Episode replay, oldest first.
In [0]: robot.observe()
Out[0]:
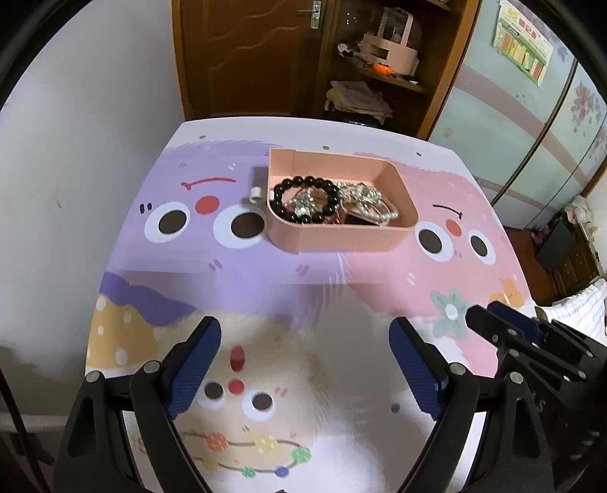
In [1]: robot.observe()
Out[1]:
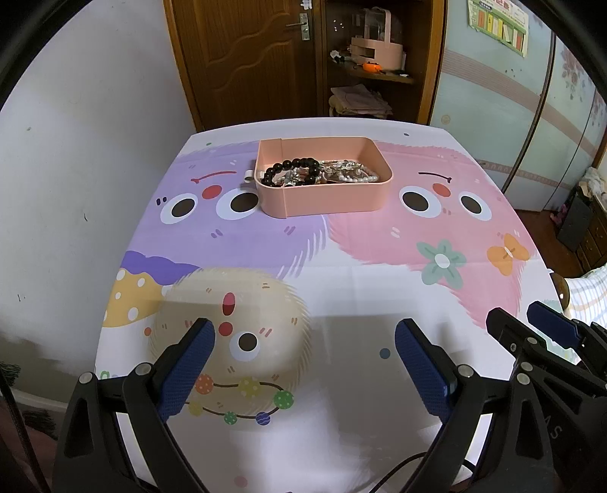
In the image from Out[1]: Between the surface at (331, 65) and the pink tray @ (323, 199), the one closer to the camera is the pink tray @ (323, 199).
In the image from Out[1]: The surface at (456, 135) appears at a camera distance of 82 centimeters.
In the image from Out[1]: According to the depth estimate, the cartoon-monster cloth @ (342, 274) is 24 centimeters from the camera.
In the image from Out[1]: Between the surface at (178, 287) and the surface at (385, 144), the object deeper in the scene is the surface at (385, 144).
